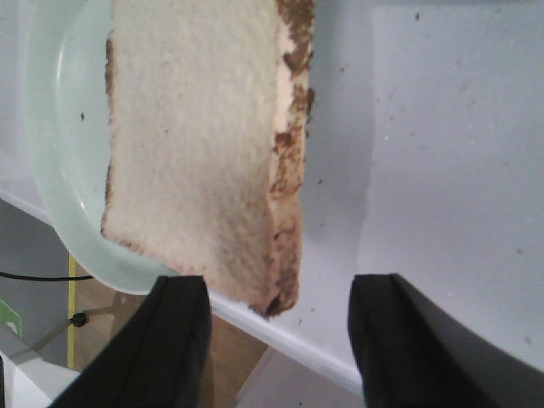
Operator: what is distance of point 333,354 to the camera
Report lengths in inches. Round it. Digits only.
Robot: 7
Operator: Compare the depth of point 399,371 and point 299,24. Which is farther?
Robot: point 299,24
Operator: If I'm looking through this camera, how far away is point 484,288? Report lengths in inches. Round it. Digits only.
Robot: 6
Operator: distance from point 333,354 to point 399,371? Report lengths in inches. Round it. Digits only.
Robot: 4
